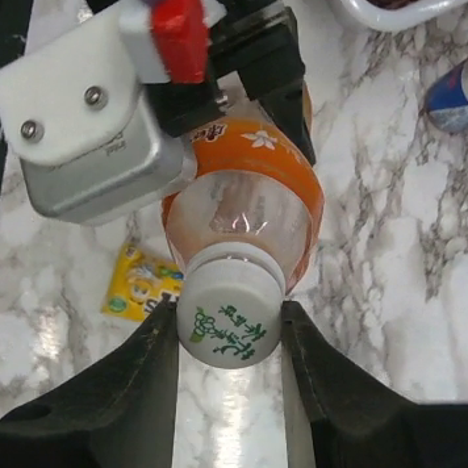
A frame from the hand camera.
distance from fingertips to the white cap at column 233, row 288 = 0.02 metres
